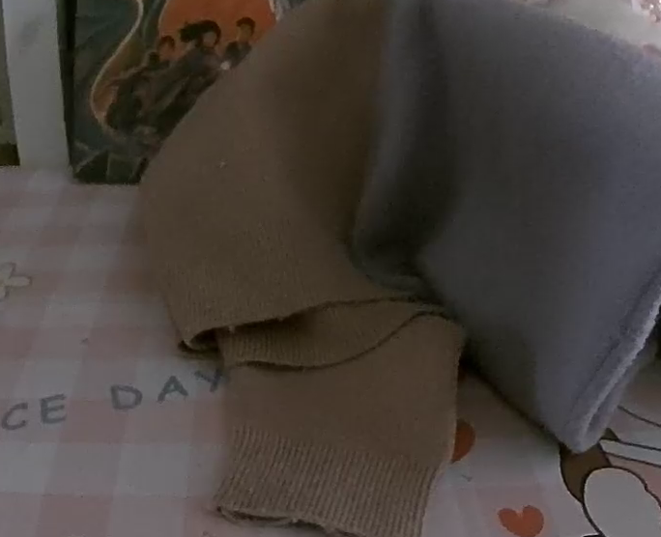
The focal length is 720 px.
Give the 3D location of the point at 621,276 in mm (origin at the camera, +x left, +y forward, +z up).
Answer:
(-89, 211, -1)

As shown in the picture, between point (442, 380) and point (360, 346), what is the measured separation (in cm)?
3.6

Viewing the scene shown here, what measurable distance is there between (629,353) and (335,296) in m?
0.12

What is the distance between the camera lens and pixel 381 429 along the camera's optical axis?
26.0 centimetres

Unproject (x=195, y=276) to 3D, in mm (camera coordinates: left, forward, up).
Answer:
(57, 304, -3)

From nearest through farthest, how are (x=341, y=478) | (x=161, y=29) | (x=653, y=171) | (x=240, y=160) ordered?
(x=653, y=171) → (x=341, y=478) → (x=240, y=160) → (x=161, y=29)

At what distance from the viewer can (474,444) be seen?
0.27m

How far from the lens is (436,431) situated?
25.6cm

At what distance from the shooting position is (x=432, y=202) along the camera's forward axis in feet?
0.98

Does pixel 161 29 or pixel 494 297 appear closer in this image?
pixel 494 297

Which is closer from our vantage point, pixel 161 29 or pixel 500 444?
pixel 500 444

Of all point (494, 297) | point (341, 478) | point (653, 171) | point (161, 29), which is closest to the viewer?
point (653, 171)

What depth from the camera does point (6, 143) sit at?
1.708ft

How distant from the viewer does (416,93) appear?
29.5 centimetres

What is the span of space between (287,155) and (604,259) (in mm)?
148

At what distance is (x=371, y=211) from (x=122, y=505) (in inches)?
6.16

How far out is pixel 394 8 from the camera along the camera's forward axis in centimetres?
30.0

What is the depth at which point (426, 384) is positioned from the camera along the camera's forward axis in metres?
0.27

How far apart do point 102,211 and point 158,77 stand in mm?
89

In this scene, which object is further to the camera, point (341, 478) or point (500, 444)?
point (500, 444)

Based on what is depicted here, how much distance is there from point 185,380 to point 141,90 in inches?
8.62

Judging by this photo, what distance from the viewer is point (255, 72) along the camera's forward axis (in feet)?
1.05

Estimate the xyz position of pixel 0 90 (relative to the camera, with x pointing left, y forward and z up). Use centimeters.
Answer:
(25.7, 51.9, 14.7)
